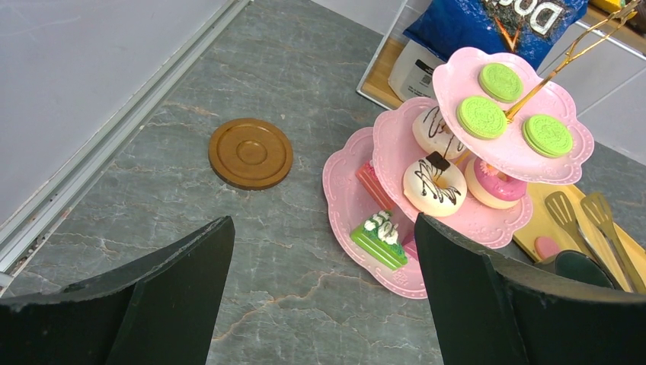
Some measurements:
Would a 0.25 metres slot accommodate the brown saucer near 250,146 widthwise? Yep.
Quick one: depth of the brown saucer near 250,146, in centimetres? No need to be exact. 44 centimetres.
